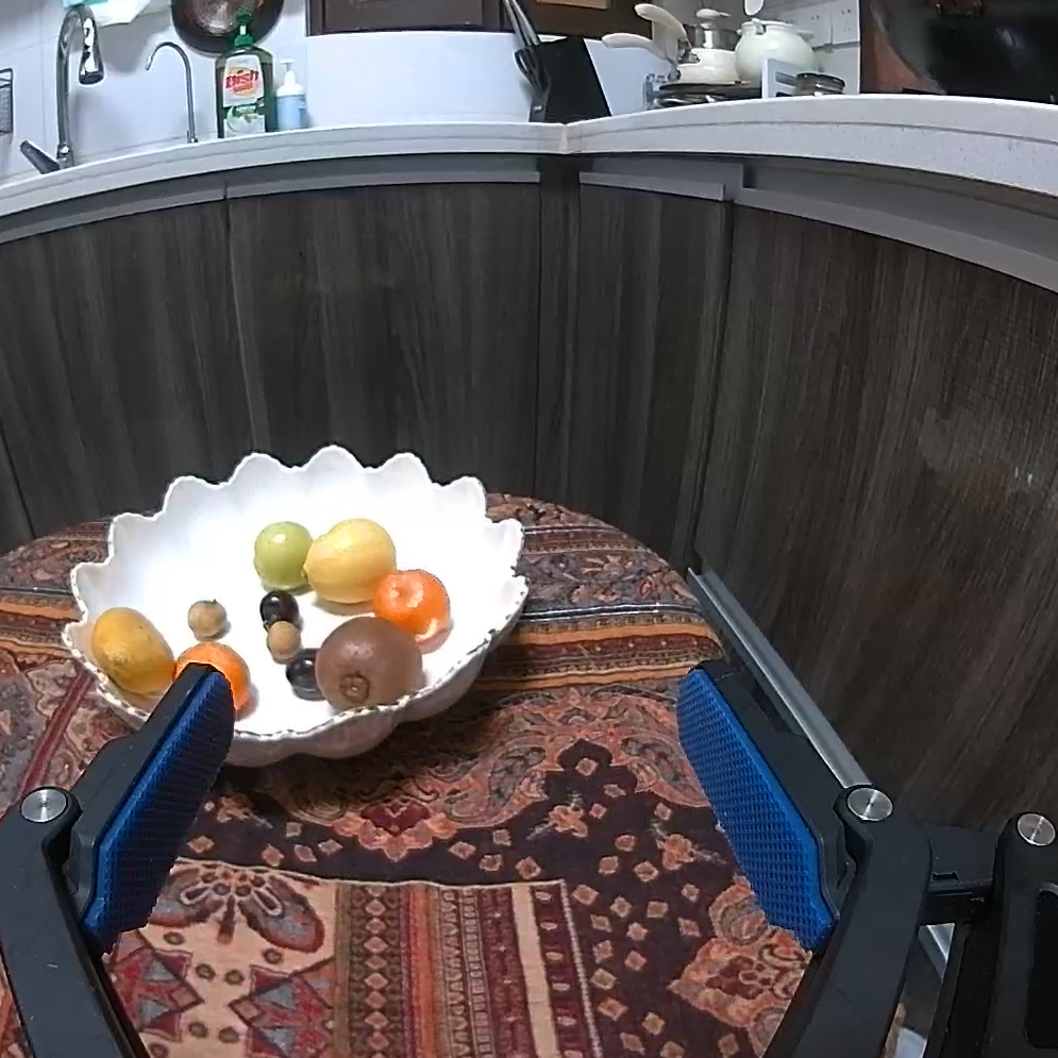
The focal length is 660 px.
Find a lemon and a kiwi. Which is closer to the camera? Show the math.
Lemon: pixel (349, 559), depth ≈ 41.5 cm
Kiwi: pixel (369, 660), depth ≈ 32.4 cm
Compare the depths: 32.4 < 41.5
Closer: kiwi
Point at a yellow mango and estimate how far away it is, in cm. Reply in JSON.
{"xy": [133, 650], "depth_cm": 31.1}
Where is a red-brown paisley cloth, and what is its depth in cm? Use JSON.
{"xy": [444, 926], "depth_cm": 24.0}
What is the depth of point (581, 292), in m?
0.808
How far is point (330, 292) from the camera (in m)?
0.809
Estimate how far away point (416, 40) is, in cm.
112.2
